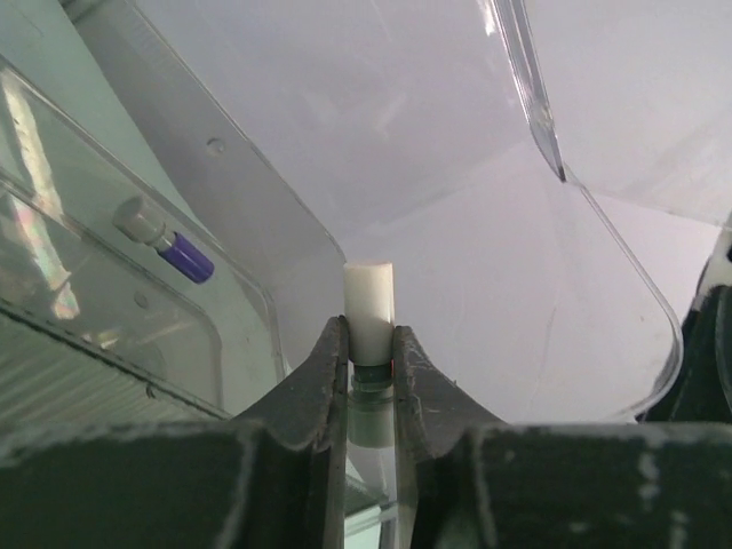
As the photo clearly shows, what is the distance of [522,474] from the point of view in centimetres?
3.2

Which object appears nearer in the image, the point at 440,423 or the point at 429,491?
the point at 429,491

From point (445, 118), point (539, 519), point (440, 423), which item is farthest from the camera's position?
point (445, 118)

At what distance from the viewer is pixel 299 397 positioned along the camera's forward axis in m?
0.089

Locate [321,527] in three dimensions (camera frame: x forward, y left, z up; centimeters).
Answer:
(6.3, 0.6, -3.3)

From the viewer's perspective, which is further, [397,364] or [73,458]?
[397,364]

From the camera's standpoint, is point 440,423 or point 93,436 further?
point 440,423

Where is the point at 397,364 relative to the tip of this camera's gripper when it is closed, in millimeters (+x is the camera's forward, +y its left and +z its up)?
(-34, -4, -3)

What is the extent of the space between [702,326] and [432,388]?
22.1cm

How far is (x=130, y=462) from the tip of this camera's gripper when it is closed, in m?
0.117

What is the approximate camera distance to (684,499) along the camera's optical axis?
0.031 meters

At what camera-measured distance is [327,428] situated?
0.075 m

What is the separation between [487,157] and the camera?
12.20 inches

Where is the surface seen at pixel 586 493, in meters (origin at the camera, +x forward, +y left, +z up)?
(0.031, -0.014, -0.014)

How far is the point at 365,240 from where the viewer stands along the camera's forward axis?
334mm

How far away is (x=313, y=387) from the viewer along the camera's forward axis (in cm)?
9.4

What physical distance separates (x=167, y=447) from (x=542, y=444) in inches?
1.03

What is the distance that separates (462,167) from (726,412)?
19.5 cm

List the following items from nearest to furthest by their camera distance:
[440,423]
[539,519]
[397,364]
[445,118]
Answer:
1. [539,519]
2. [440,423]
3. [397,364]
4. [445,118]

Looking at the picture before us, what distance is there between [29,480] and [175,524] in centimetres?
1.1

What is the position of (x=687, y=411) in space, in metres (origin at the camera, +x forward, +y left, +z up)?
(0.248, -0.168, -0.071)

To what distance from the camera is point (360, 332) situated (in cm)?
13.1

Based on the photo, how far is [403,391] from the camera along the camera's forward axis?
9.8 centimetres

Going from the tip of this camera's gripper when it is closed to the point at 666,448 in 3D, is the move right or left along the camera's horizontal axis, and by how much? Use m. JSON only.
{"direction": "right", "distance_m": 0.017}

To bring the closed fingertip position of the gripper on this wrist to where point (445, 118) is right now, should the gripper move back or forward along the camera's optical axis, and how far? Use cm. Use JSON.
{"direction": "forward", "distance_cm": 14.7}
